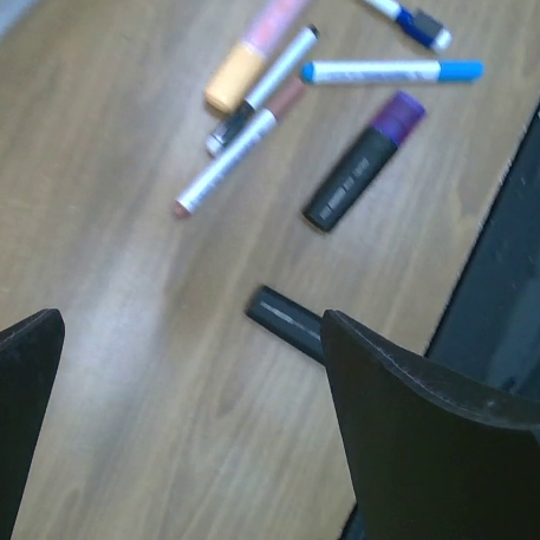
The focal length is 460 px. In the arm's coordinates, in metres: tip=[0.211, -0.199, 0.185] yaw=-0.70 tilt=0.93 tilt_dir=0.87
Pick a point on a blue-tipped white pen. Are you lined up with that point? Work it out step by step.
Blue-tipped white pen: pixel (410, 70)
Spot straight below the gripper: (202, 304)
Gap right in the picture ≈ 0.144 m
Gap up in the picture ≈ 0.159 m
Picture right, in the arm's axes = (cos(yaw), sin(yaw)) = (cos(-0.70), sin(-0.70)) = (0.765, -0.644)
Picture up, in the arm's axes = (-sin(yaw), cos(yaw)) = (0.644, 0.765)
Move = gap right * picture right + gap up * picture up = 0.144 * (0.765, -0.644) + 0.159 * (0.644, 0.765) = (0.213, 0.029) m
New position = tip + move = (0.211, -0.199) + (0.213, 0.029) = (0.424, -0.170) m
Distance to move = sqrt(0.213^2 + 0.029^2) = 0.215 m
Lined up (within 0.02 m)? 0.215 >= 0.02, so no
